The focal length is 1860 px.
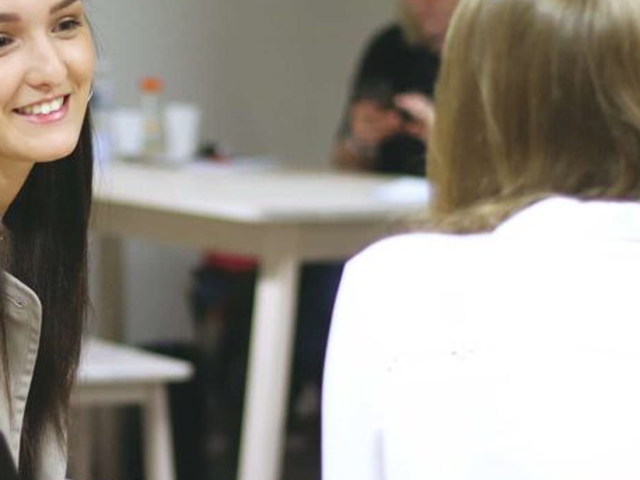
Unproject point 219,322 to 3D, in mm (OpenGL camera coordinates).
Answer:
(-320, -262, -5877)

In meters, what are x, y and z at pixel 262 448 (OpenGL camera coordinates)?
(-0.12, -0.44, -3.92)

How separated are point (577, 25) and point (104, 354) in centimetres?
269

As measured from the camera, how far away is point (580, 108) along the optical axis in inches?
51.9

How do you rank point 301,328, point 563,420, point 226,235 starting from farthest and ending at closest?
point 301,328, point 226,235, point 563,420

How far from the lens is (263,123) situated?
637 centimetres

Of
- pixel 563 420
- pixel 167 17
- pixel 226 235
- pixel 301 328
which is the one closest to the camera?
pixel 563 420

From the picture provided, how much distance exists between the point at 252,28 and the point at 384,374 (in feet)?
16.7

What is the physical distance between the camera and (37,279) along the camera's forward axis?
1.89 metres

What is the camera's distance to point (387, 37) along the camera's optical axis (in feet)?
16.2

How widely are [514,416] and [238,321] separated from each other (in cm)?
436

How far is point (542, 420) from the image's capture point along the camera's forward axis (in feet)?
3.95

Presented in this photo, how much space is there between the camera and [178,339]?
20.4 feet

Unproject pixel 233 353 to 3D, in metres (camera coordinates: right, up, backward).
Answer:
(-0.26, -0.34, -5.56)

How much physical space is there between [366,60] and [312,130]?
153 cm

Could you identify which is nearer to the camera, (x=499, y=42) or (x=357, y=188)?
(x=499, y=42)

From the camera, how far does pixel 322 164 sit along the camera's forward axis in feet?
21.3

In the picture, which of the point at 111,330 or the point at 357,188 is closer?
the point at 357,188

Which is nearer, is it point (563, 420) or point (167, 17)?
point (563, 420)

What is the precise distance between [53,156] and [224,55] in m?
4.43

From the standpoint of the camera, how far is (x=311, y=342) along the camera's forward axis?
475cm

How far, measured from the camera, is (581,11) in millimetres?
1320

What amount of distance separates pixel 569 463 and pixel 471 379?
0.08 m
